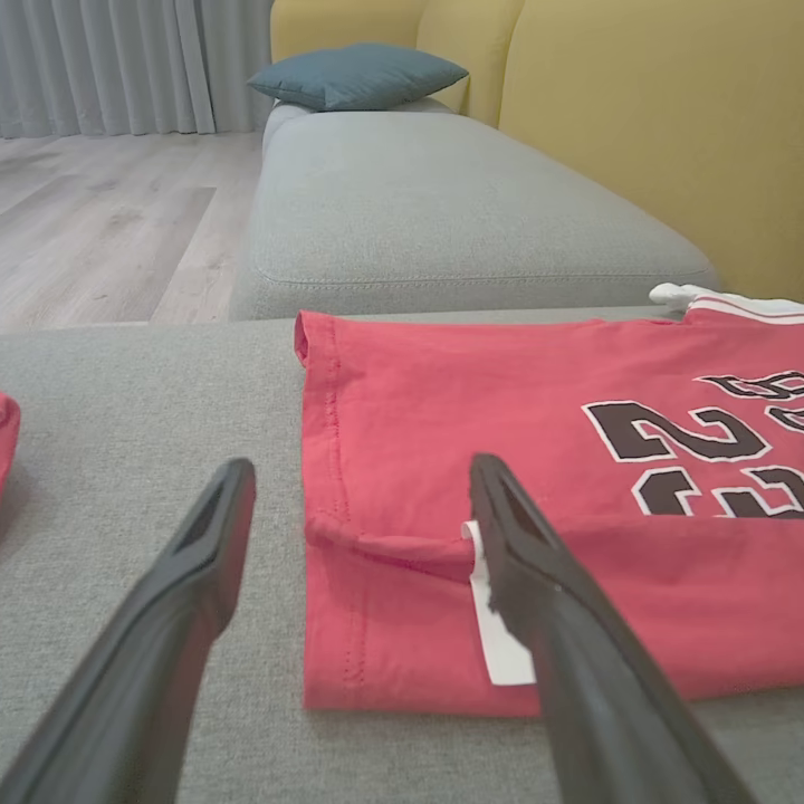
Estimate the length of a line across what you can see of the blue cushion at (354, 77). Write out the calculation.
Actual size ≈ 64.7 cm
Edges: (249, 79), (467, 75)
Apparent size = sqrt((467 - 249)^2 + (79 - 75)^2) = 218 px
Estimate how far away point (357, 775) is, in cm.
15.2
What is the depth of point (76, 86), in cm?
309.4
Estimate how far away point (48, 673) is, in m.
0.175
